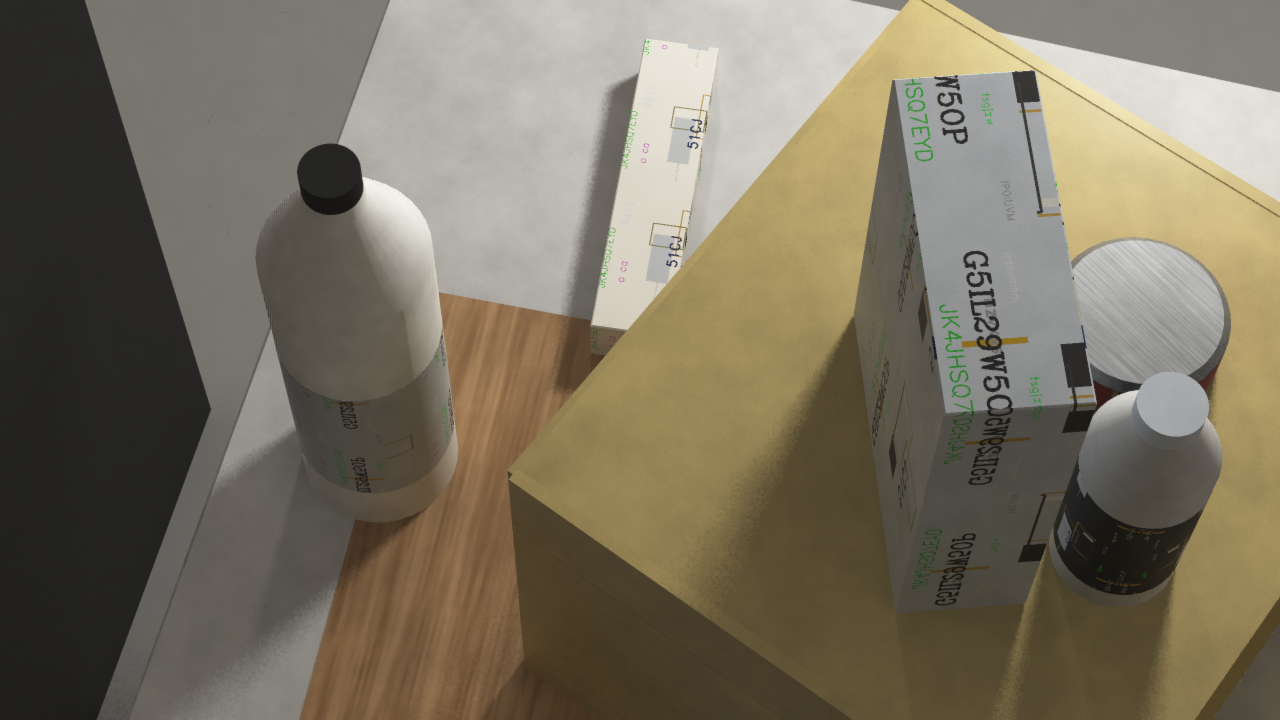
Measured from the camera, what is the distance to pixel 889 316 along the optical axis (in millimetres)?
1170

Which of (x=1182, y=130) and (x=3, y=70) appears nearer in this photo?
(x=1182, y=130)

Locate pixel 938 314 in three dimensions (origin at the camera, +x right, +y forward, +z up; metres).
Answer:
(0.118, 1.059, 0.018)

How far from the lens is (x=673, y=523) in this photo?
1.243 meters

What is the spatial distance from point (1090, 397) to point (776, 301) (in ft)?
0.922

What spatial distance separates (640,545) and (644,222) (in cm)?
36.5

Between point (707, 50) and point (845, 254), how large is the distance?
0.343m

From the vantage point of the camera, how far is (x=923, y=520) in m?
1.129

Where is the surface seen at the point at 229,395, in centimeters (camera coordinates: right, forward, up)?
(-39.1, 254.4, -3.4)

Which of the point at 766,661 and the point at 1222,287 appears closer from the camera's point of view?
the point at 766,661

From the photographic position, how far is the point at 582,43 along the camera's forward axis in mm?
1663

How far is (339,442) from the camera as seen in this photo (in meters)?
1.423

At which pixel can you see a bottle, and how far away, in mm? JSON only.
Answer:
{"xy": [359, 339], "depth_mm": 1316}

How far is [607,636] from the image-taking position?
1337 millimetres

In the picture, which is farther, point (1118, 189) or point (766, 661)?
point (1118, 189)

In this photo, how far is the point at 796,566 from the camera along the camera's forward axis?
4.048 feet

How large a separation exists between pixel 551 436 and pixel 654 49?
0.423 metres

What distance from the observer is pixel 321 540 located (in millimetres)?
1508
